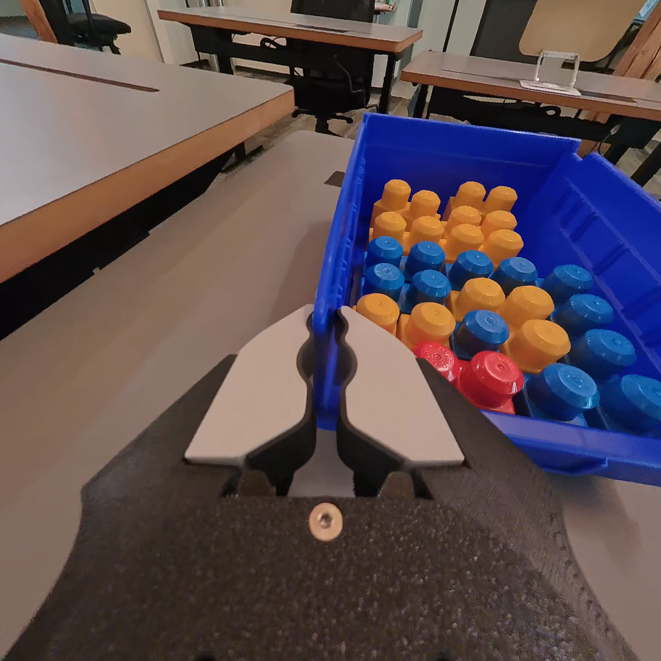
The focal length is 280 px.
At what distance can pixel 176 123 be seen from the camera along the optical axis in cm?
33.3

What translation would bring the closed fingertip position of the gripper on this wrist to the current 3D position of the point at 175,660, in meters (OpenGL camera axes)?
(-0.019, -0.051, 0.108)

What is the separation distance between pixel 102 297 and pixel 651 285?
1.312 ft

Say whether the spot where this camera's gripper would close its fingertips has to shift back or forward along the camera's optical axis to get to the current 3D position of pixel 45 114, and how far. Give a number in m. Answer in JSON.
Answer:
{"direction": "forward", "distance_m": 0.178}

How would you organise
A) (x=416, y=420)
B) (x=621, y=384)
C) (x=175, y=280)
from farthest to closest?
(x=175, y=280) → (x=621, y=384) → (x=416, y=420)

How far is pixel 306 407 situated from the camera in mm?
75

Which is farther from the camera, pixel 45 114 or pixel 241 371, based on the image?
pixel 45 114

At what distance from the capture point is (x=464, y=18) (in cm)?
370.2

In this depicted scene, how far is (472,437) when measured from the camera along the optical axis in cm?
6.9

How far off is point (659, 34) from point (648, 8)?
288mm

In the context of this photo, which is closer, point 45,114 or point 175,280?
point 175,280

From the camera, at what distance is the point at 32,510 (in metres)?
0.143

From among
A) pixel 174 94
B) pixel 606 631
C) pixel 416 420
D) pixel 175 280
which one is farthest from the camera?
pixel 174 94

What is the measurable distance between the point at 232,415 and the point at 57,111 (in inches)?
19.05

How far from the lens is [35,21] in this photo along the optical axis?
8.149 ft

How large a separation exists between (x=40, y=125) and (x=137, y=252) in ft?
0.618

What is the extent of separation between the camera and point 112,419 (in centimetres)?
17.5

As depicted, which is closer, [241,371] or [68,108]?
[241,371]

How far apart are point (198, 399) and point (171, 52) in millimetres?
5456

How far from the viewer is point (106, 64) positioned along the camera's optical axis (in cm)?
49.4

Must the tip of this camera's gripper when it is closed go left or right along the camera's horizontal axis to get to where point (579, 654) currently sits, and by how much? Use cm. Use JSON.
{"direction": "right", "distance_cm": 3.4}

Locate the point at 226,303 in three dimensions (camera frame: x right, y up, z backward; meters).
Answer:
(-0.091, 0.024, -0.243)

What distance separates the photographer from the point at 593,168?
22.8 centimetres

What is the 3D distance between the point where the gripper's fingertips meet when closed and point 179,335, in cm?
14.0

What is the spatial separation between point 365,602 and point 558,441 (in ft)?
0.404

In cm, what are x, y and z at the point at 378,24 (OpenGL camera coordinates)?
(27.8, 178.3, -161.9)

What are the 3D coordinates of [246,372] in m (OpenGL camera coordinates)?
(-0.026, -0.013, -0.087)
